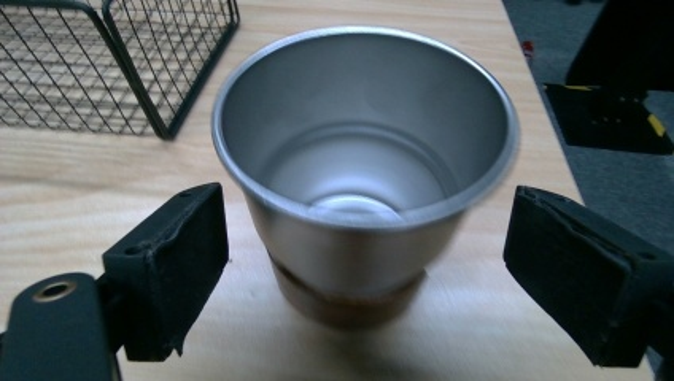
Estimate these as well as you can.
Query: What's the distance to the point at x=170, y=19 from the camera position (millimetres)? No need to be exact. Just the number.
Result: 289
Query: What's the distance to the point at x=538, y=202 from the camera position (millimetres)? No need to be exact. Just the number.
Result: 78
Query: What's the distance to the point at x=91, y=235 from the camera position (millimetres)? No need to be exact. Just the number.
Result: 163
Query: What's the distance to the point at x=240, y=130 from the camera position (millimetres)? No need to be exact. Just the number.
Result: 103
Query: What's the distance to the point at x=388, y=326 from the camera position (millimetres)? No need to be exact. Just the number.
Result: 138
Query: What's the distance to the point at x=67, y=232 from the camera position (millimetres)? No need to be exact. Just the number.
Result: 164
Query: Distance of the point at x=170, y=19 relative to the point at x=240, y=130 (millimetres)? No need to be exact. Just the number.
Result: 250
